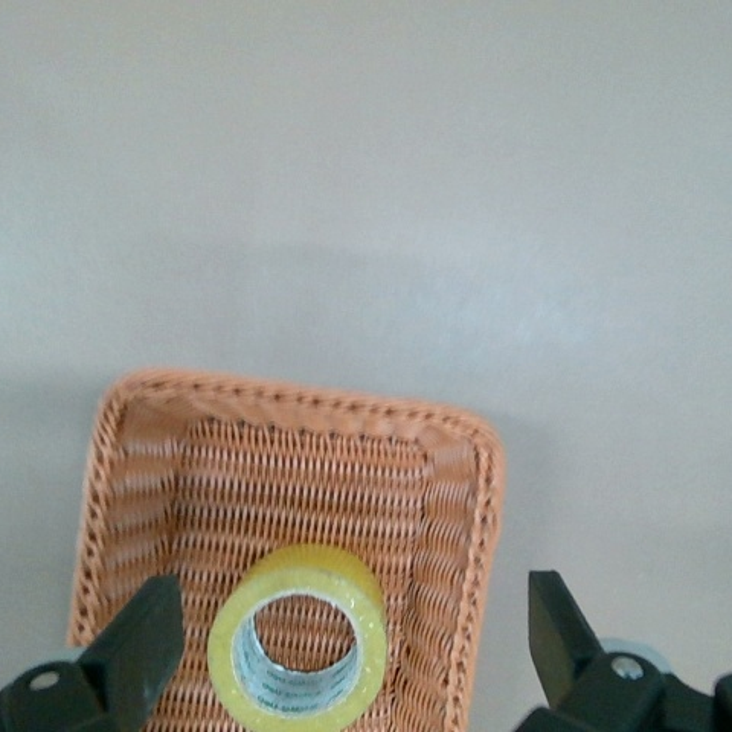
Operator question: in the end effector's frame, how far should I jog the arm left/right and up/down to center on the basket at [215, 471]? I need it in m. 0.109 m to the left / 0.038 m down.
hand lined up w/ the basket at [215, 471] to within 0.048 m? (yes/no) No.
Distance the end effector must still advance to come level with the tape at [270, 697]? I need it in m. About 0.199 m.
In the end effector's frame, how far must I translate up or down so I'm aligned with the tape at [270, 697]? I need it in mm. 179 mm down.
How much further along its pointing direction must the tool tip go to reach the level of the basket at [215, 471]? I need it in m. About 0.236 m.
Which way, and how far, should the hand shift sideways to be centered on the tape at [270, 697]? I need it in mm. 68 mm to the left.
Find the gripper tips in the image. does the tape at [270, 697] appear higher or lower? Lower.
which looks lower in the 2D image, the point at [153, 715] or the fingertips The point at [153, 715].
